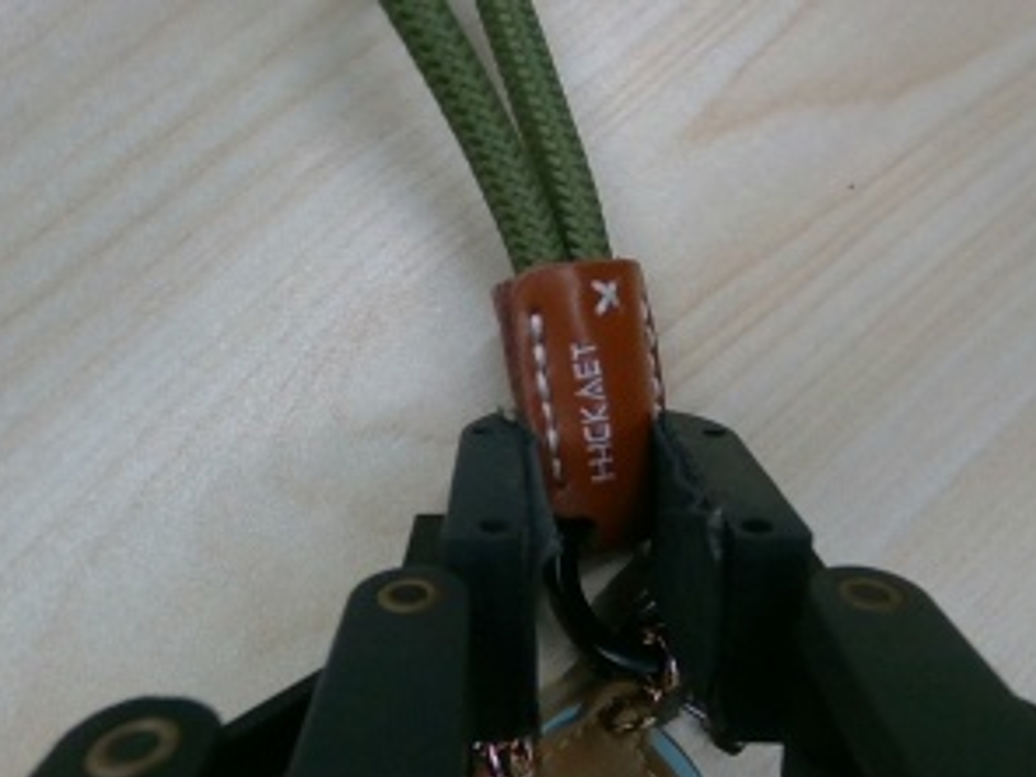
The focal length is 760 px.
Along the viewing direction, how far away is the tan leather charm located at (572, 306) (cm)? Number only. 8.4
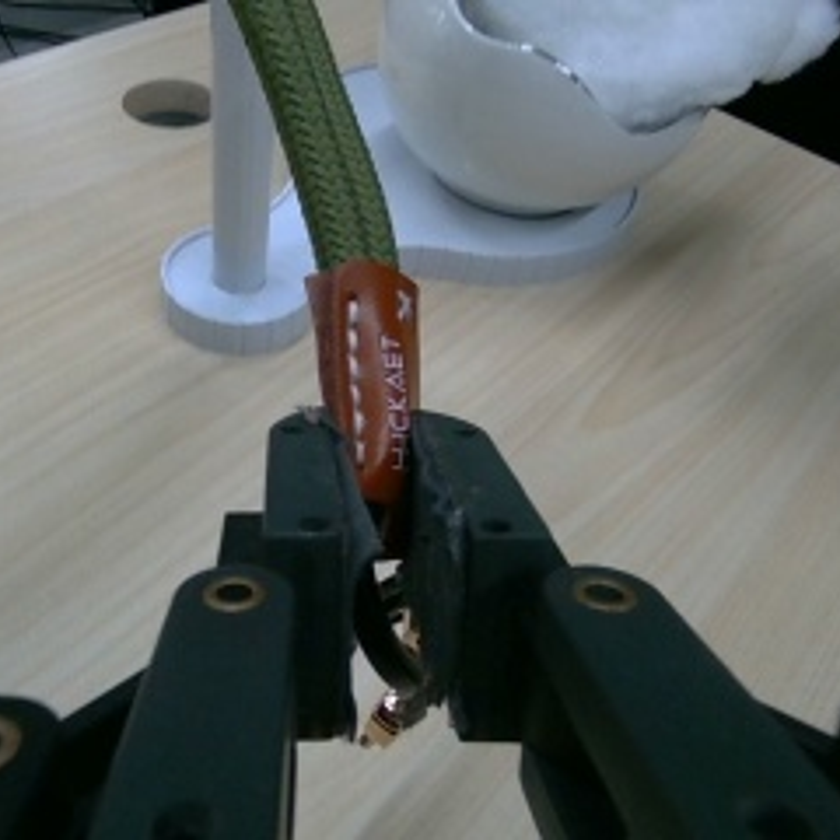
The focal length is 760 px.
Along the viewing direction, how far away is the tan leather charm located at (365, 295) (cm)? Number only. 9.1
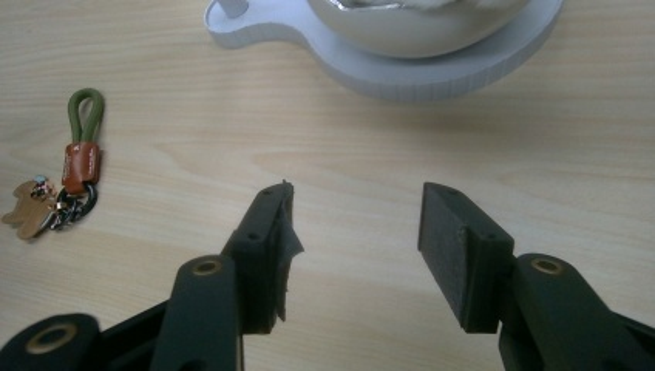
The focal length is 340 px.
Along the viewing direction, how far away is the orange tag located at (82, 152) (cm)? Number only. 24.7
